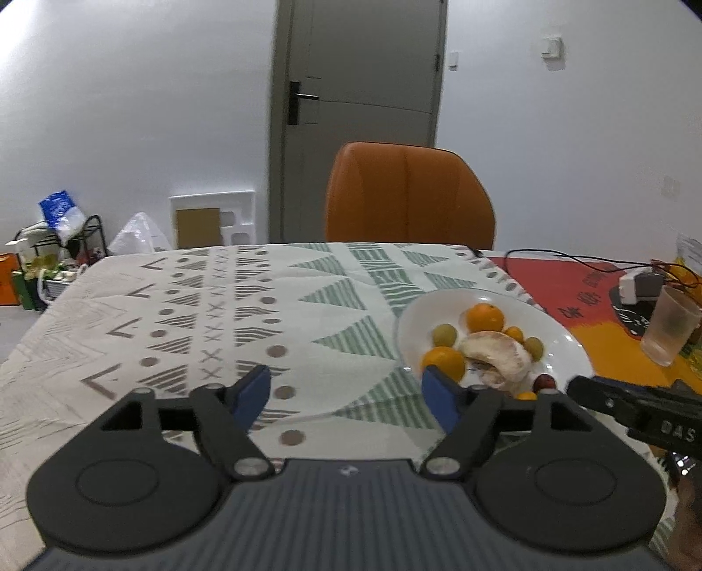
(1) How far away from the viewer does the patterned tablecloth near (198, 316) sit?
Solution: 34.1 centimeters
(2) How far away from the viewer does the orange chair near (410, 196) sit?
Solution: 81.7 centimeters
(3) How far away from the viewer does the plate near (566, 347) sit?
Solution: 29.1 centimeters
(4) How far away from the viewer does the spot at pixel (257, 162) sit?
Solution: 152.3 centimeters
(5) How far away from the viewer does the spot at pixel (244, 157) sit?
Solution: 149.5 centimeters
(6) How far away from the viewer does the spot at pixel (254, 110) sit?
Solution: 138.5 centimeters
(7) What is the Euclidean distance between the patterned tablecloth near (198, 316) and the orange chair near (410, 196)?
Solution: 64.5 centimeters
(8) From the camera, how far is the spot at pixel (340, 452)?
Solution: 21.8 centimeters
